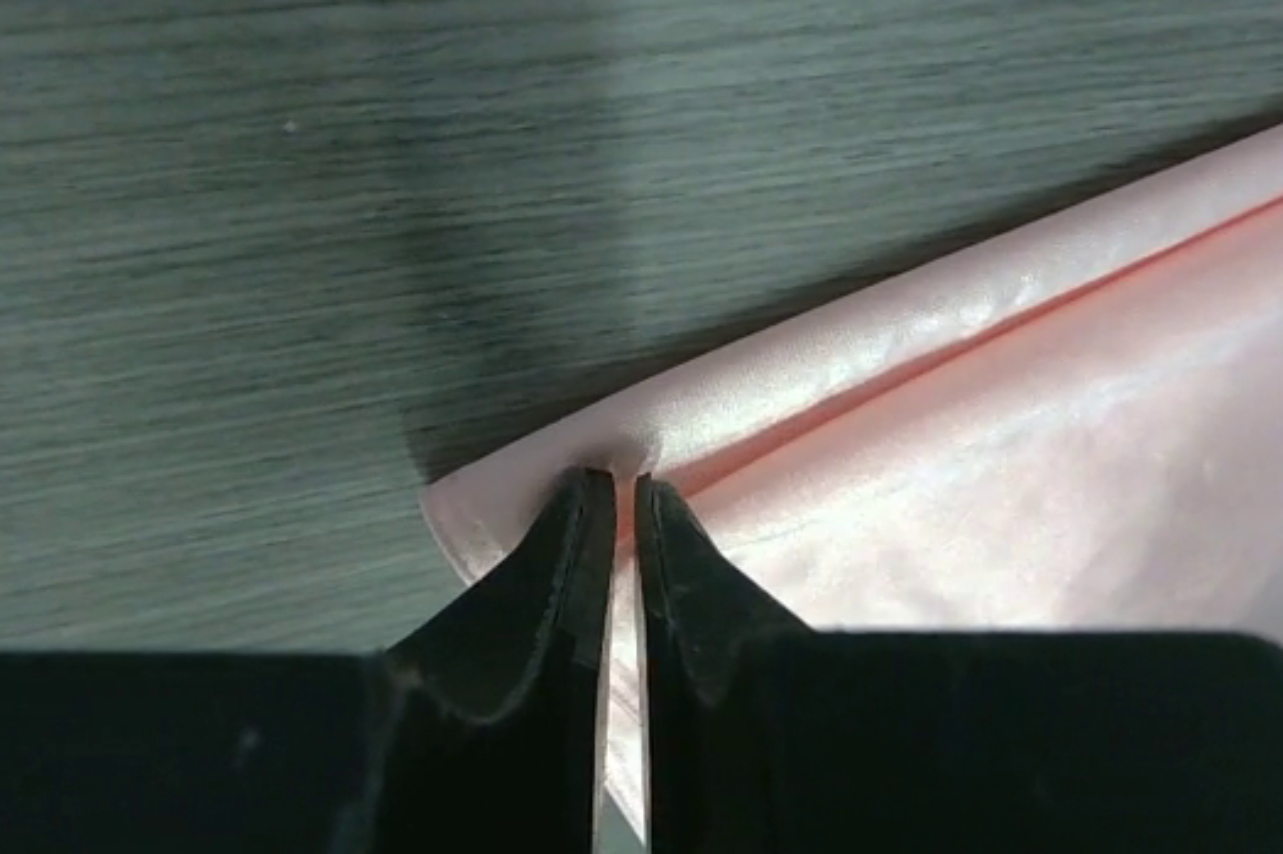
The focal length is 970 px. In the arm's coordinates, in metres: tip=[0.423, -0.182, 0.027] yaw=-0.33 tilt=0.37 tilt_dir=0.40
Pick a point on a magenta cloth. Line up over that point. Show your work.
Magenta cloth: at (1137, 412)
Going straight down, the gripper lands at: (603, 446)
Error right in the picture: about 0.109 m
Error up in the picture: about -0.016 m (measured in the arm's xy plane; from this camera angle, the point appears above the landing spot)
Picture right, in the arm's axes = (cos(yaw), sin(yaw)) = (cos(-0.33), sin(-0.33)) = (0.946, -0.324)
Picture up, in the arm's axes = (-sin(yaw), cos(yaw)) = (0.324, 0.946)
Move = error right * picture right + error up * picture up = 0.109 * (0.946, -0.324) + (-0.016) * (0.324, 0.946) = (0.098, -0.050) m
Goal = tip + move = (0.423, -0.182) + (0.098, -0.050) = (0.521, -0.232) m
Distance to move = sqrt(0.098^2 + (-0.050)^2) = 0.110 m
Lined up before moving (within 0.02 m)? 0.110 >= 0.02, so no
